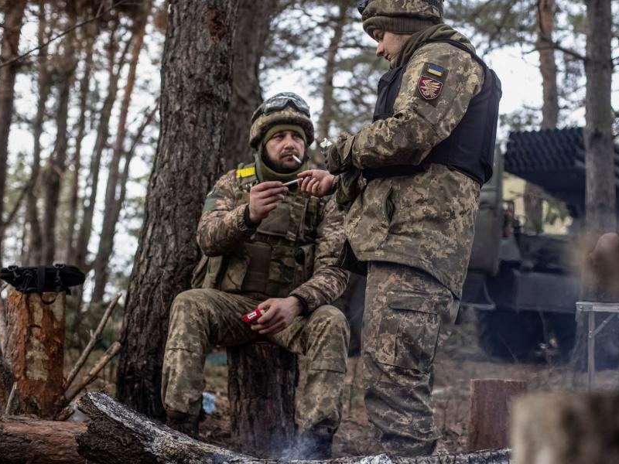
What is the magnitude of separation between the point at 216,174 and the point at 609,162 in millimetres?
3795

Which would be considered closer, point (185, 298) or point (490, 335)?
point (185, 298)

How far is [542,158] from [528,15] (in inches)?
164

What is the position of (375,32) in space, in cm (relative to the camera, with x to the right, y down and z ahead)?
(28, -86, 336)

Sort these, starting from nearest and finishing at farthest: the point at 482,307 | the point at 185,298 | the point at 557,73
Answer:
1. the point at 185,298
2. the point at 482,307
3. the point at 557,73

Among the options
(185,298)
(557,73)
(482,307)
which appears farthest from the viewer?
(557,73)

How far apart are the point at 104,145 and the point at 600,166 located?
11067mm

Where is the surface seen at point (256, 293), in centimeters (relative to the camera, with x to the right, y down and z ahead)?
(-28, 32, 409)

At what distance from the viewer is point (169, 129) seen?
185 inches

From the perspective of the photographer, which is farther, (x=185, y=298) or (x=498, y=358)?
(x=498, y=358)

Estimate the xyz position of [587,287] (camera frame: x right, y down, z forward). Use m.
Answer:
(1.97, 0.39, 5.52)

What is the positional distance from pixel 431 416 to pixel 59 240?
25520mm

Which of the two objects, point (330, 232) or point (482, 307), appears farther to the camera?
point (482, 307)

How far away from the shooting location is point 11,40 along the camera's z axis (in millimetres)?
11435

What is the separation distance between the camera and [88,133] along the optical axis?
57.4 ft

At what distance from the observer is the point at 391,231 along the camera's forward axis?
10.3 ft

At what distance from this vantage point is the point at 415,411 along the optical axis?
3045 millimetres

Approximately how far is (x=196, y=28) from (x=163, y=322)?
5.74ft

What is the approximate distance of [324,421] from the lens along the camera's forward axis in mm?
3474

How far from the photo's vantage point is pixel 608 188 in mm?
6900

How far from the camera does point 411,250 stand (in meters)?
3.07

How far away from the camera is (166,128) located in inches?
186

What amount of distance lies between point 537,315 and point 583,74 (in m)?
8.03
